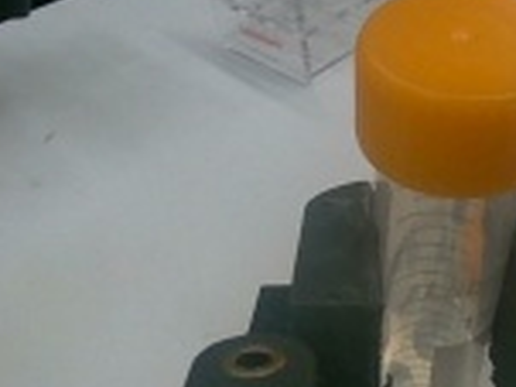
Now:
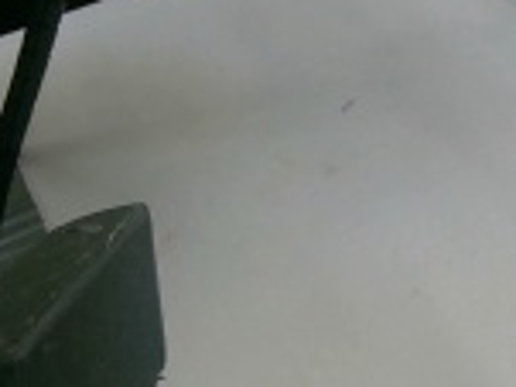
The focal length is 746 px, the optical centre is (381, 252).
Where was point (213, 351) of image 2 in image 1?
out of view
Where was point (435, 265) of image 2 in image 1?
[115, 232]
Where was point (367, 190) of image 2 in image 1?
[64, 192]
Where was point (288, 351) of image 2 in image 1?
[3, 308]
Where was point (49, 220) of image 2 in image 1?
out of view
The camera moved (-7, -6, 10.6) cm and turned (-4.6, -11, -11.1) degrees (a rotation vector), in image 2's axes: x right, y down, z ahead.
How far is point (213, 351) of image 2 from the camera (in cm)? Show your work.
In image 1: out of view, so can't triangulate
Depth by eye ≈ 24.3 cm
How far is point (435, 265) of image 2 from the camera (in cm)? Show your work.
In image 1: (115, 232)
Lens distortion: small
Without the rotation = (115, 232) rotated by (4.6, 11, 11.1) degrees = (280, 139)
Parallax in x = 280 − 435 = -155 px
Pixels from centre = 280 − 381 = -101 px
Depth = (focal length × move right − pixels from centre × move ahead) ÷ parallax = (746 × (-7) − (-101) × 10.6) ÷ (-155) = (-5222 − (-1070.6)) ÷ (-155) = -4151.4 ÷ (-155) = 26.8 cm
